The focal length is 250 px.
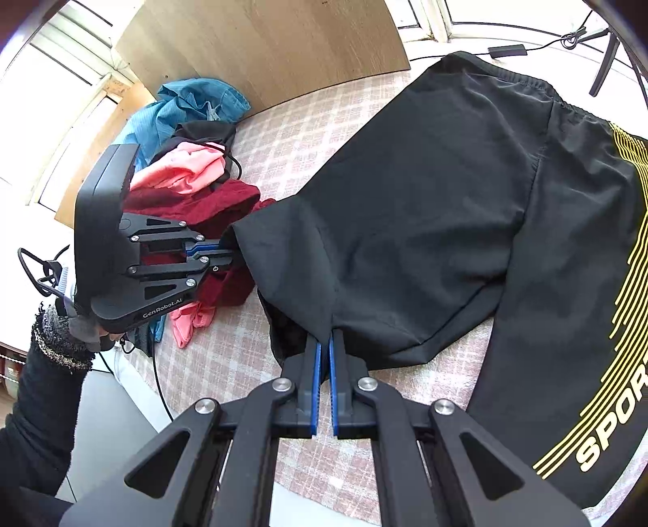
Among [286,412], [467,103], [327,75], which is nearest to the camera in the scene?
[286,412]

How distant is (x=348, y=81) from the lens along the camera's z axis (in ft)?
1.090

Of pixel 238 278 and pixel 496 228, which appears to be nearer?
pixel 496 228

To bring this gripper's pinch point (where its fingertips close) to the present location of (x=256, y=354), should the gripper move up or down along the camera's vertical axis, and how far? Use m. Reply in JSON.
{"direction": "down", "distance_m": 0.053}

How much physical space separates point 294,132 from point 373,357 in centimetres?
32.9

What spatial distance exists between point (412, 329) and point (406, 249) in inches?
2.41

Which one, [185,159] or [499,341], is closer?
[499,341]

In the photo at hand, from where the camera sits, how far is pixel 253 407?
66 millimetres

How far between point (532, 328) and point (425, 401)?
3.81 inches

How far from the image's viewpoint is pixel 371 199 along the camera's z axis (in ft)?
0.728

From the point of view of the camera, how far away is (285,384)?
78mm

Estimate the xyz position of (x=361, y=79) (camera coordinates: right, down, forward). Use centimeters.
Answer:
(6.2, -31.0, 31.9)

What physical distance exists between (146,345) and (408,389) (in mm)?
405

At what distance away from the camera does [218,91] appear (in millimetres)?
368

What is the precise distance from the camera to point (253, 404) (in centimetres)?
6.7

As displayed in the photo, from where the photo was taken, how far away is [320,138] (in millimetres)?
304

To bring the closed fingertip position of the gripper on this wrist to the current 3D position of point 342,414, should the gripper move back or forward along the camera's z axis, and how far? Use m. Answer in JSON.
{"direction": "back", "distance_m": 0.061}

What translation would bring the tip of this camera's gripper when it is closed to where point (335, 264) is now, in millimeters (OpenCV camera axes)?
(9, -40, 83)

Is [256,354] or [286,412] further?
[256,354]

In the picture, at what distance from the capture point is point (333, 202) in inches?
9.51

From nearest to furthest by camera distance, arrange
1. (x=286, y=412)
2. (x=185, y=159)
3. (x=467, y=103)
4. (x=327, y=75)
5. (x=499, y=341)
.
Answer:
(x=286, y=412) → (x=499, y=341) → (x=467, y=103) → (x=185, y=159) → (x=327, y=75)

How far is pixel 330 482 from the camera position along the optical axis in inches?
6.38

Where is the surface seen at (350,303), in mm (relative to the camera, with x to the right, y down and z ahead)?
(20, 27, 188)

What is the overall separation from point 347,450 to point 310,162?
317 mm

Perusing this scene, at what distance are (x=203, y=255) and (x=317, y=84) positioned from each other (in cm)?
36.0

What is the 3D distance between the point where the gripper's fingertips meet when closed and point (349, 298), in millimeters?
65

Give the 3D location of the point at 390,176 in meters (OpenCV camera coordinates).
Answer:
(0.064, -0.088, 0.222)
